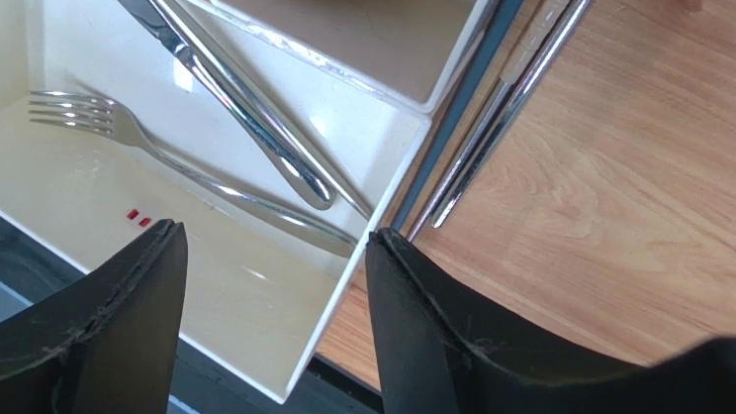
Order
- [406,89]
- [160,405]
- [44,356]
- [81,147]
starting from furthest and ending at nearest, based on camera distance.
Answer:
1. [81,147]
2. [406,89]
3. [160,405]
4. [44,356]

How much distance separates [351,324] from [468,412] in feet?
0.959

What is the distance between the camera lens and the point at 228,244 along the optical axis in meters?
0.331

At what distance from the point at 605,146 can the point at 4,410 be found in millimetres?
229

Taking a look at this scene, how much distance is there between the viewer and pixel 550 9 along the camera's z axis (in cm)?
21.8

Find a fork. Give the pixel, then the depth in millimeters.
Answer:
(96,120), 335 millimeters

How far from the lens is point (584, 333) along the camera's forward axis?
11.83 inches

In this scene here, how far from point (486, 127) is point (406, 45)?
6.9cm

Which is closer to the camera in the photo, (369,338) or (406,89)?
(406,89)

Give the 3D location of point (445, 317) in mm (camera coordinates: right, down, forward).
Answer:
(10, 15, 92)

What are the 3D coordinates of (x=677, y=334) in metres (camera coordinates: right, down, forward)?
(0.123, 0.051, 0.282)

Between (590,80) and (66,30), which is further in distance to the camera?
(66,30)

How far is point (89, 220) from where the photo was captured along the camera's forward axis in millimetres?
311

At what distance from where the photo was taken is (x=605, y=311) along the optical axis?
0.289 metres

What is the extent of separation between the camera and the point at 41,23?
1.024 feet

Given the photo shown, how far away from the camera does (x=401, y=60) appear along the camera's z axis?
0.624 feet

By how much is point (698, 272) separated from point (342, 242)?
14.7cm

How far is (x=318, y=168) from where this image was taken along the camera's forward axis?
293mm
